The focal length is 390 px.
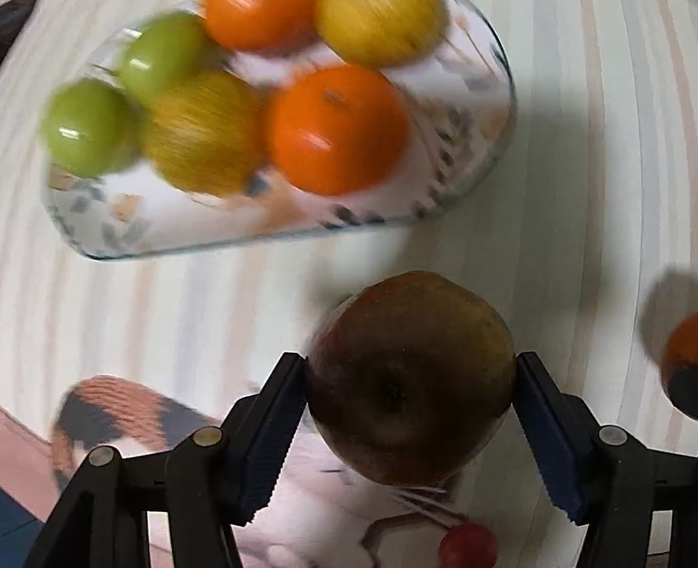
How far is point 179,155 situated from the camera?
14.3cm

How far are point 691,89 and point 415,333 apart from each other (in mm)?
292

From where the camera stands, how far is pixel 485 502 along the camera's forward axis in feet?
0.573

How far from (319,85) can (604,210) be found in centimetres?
16.3

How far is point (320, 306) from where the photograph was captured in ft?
0.621

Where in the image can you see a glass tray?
(434, 160)

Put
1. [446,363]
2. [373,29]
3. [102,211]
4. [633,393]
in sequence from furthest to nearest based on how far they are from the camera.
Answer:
[102,211] → [633,393] → [373,29] → [446,363]

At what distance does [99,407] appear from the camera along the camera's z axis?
0.197 metres

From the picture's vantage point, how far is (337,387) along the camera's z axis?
0.094 meters

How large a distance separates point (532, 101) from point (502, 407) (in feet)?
0.583

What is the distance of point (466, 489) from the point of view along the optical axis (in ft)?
0.578

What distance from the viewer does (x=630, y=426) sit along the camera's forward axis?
0.556 feet

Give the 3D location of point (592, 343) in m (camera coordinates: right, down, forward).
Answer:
(0.127, 0.034, 0.176)

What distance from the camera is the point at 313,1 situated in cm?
14.9

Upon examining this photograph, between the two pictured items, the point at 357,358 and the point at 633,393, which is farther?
the point at 633,393

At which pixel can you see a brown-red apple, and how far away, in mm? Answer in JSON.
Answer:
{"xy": [411, 371], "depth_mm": 88}

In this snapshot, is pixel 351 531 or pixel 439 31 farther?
pixel 351 531

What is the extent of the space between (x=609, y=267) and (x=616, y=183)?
0.051 m

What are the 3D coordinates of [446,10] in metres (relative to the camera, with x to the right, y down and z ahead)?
(0.048, -0.150, 0.171)
